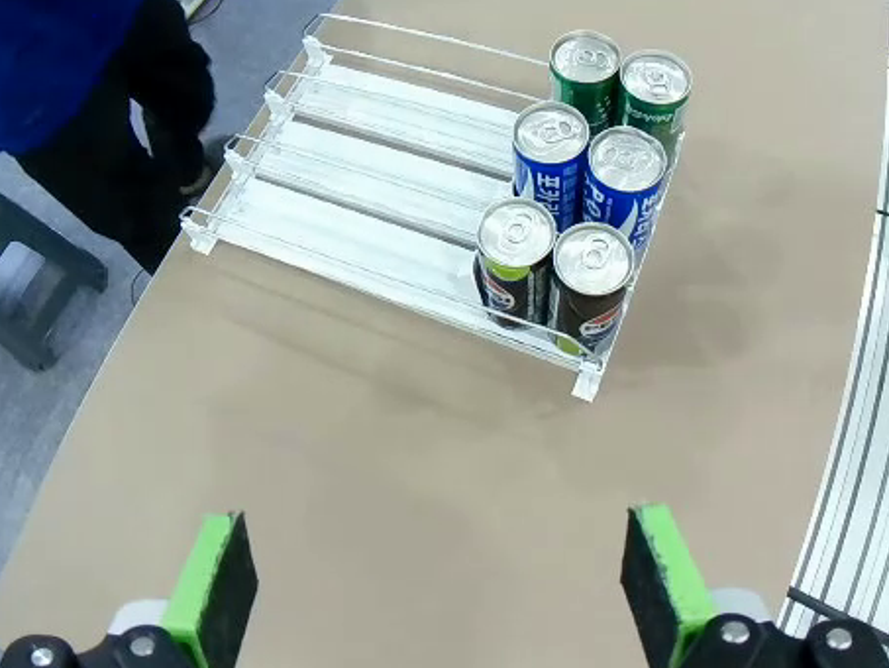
Which half of the photo could you skip when looking for the dark can at pixel (x=591, y=258), right or left?
1) right
2) left

2

With scissors working down from the picture's top, which of the blue can at pixel (x=552, y=134) or the dark can at pixel (x=591, y=258) do they reach first?
1) the dark can
2) the blue can

2

